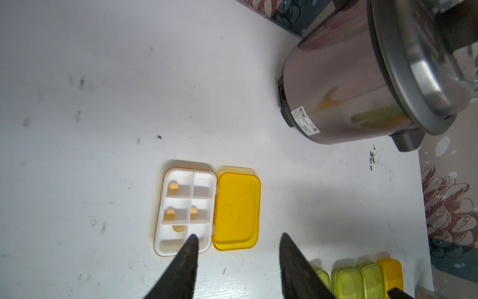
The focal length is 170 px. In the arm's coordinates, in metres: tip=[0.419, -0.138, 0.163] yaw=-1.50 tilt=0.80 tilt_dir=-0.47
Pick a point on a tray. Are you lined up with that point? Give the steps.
Tray: pixel (186, 212)
Spot straight below the gripper: (187, 208)
Error right in the picture ~ 0.000 m
Error up in the picture ~ -0.005 m
Picture right, in the arm's axes = (cos(yaw), sin(yaw)) = (cos(-1.50), sin(-1.50)) = (0.071, -0.997)
Picture up, in the arm's axes = (-sin(yaw), cos(yaw)) = (0.997, 0.071)
Move = error right * picture right + error up * picture up = 0.000 * (0.071, -0.997) + (-0.005) * (0.997, 0.071) = (-0.005, 0.000) m
Target = tip + move = (0.419, -0.138) + (-0.005, 0.000) = (0.414, -0.138) m
Distance to move = sqrt((-0.005)**2 + 0.000**2) = 0.005 m
Lined up (within 0.02 m)? 0.005 < 0.02, so yes
